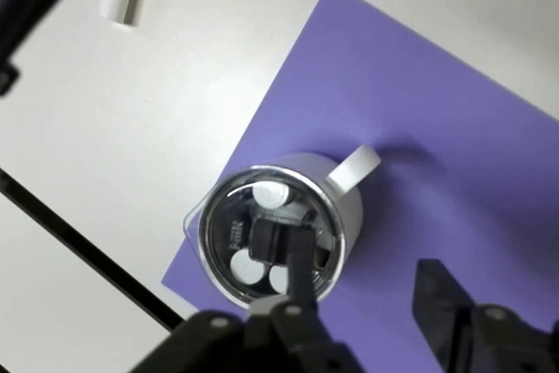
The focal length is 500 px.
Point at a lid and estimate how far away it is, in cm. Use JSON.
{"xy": [265, 201], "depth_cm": 27.4}
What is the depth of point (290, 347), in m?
0.108
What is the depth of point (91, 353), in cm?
45.7
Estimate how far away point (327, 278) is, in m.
0.276
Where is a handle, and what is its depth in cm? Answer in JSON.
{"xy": [362, 162], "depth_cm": 28.6}
